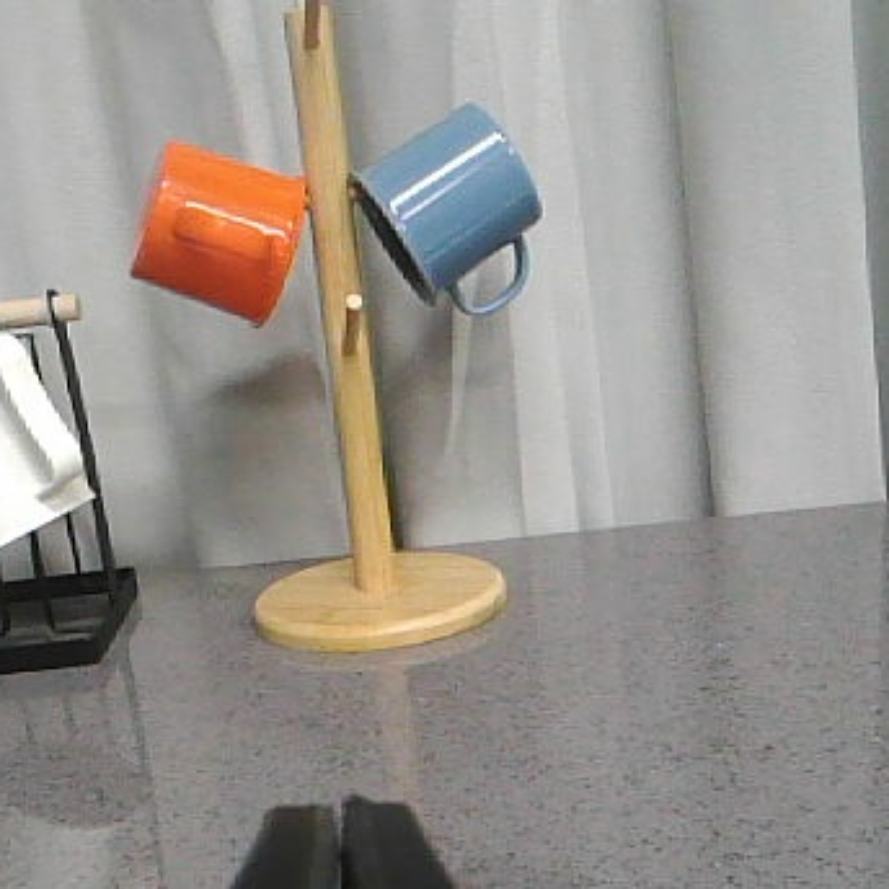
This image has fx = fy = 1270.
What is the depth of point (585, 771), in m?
0.461
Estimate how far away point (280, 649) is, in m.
0.627
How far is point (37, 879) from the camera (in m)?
0.432
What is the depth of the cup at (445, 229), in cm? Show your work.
Actual size ≈ 7.3 cm
Opposite edges: (396, 261), (529, 176)
Size in pixels = √((529 − 396)² + (261 − 176)²) = 158 px
Distance = focal length × actual size / size in pixels = 1270 × 7.3 / 158 = 58.7 cm
